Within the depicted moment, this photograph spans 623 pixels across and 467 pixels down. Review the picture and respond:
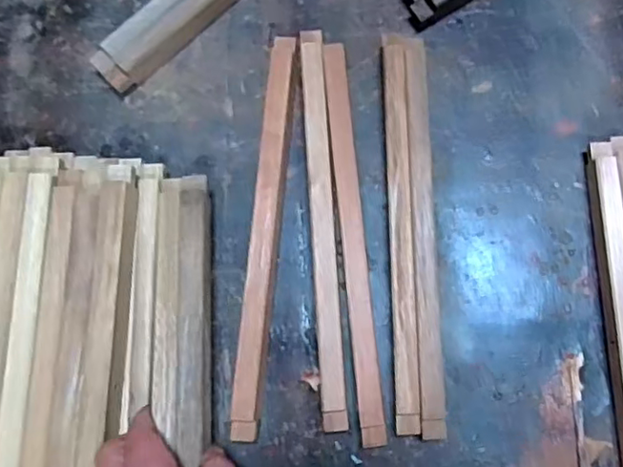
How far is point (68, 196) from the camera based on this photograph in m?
0.525

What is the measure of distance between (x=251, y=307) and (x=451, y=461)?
0.215 metres

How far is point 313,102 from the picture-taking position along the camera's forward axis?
1.794ft

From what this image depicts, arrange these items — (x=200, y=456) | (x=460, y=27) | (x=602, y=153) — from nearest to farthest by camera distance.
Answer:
1. (x=200, y=456)
2. (x=602, y=153)
3. (x=460, y=27)

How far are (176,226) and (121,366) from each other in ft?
0.394

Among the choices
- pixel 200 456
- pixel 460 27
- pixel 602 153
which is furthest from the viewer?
pixel 460 27

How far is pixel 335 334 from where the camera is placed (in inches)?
19.73

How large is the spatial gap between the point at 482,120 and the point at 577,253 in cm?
15.6

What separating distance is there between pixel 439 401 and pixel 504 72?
32.1cm

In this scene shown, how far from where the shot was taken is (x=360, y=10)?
1.945ft

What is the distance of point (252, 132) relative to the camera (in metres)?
0.579

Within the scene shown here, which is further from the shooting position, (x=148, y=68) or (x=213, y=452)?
(x=148, y=68)

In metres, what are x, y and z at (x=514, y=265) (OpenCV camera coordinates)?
(0.188, 0.030, 0.522)

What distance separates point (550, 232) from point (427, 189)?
0.123 meters

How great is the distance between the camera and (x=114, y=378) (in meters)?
0.495

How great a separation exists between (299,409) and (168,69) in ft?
1.142

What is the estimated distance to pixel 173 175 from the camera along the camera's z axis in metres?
0.576

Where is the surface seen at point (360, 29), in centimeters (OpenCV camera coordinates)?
(5.1, -20.3, 58.8)

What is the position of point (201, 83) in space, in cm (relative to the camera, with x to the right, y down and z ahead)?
(-10.2, -14.5, 59.8)

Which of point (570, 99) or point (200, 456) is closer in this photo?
point (200, 456)

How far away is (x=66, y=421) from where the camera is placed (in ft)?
1.583

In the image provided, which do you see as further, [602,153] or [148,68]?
[148,68]

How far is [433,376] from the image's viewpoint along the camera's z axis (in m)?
0.483
